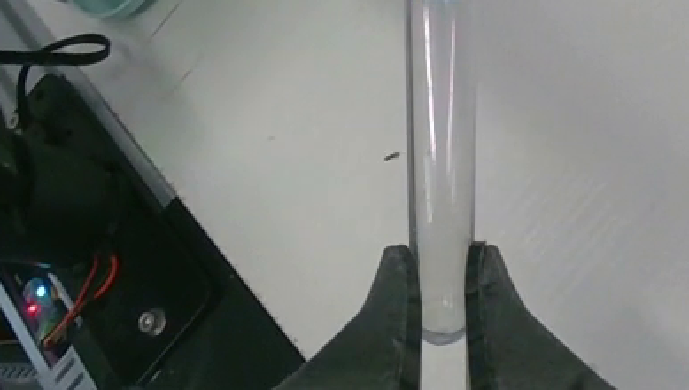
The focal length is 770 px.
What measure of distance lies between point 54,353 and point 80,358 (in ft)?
0.064

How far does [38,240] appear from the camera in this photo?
0.399 m

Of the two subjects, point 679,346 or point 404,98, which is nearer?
point 679,346

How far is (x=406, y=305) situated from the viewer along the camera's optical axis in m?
0.108

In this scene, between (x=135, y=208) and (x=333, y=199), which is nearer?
(x=333, y=199)

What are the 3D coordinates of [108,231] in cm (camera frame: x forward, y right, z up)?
(42.8, -12.3, -1.9)

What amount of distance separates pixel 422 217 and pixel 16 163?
0.958 feet

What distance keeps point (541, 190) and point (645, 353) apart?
8.0 centimetres

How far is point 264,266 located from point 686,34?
0.224 meters

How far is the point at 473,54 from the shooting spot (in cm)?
35.2

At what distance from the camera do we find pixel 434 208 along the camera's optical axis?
5.70 inches

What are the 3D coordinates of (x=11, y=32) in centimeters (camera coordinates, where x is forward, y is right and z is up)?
(53.7, -21.7, 10.8)

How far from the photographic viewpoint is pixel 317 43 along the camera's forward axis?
1.315ft

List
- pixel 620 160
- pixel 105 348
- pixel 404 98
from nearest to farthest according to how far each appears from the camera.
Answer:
pixel 620 160 → pixel 404 98 → pixel 105 348

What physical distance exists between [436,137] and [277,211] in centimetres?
25.4

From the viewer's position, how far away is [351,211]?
0.368 m

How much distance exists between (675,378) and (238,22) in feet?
0.953

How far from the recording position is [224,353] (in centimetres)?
38.8

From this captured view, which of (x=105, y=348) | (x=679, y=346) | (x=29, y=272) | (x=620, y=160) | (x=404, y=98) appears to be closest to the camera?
(x=679, y=346)

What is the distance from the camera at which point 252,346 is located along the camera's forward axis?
38.0cm

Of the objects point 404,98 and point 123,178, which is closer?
point 404,98

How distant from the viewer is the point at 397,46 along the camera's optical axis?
37.5 centimetres

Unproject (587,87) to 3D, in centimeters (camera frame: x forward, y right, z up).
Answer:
(32.0, 10.6, 4.7)
